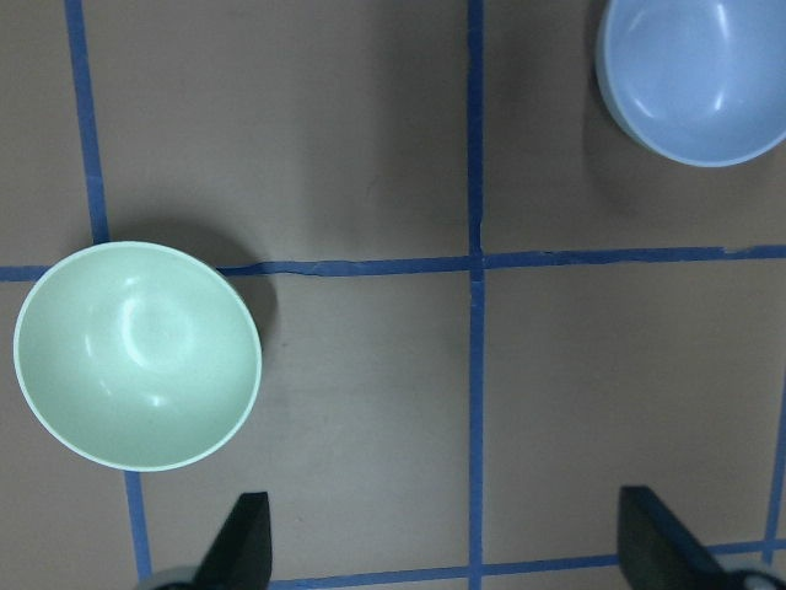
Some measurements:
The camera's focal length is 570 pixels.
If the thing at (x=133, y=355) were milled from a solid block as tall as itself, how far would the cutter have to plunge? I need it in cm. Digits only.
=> 4.6
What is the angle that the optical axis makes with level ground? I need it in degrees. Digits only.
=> 77
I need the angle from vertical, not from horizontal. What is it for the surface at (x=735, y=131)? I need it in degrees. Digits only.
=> 30
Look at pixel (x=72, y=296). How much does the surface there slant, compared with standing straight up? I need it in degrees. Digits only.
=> 29
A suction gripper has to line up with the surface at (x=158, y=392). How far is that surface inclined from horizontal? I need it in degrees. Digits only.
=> 24
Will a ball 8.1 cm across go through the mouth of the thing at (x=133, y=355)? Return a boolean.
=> true
